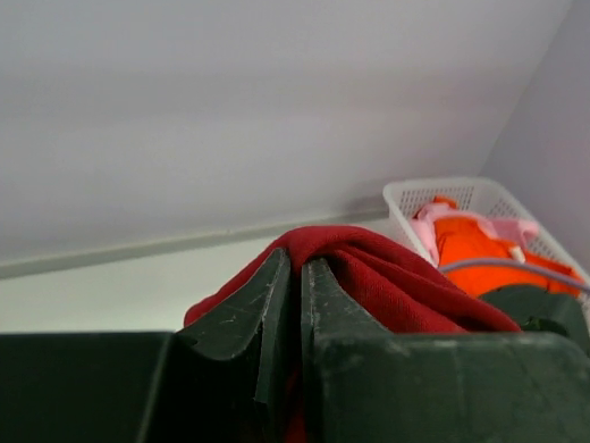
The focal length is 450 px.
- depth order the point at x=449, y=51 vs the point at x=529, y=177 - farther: The point at x=529, y=177.
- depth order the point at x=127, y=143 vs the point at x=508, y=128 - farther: The point at x=508, y=128.
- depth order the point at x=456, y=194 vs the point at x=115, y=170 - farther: The point at x=456, y=194.
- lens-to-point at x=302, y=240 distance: 13.9 centimetres.
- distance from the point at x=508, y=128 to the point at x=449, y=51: 26.0 centimetres.
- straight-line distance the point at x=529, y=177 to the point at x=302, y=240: 83.9 centimetres.
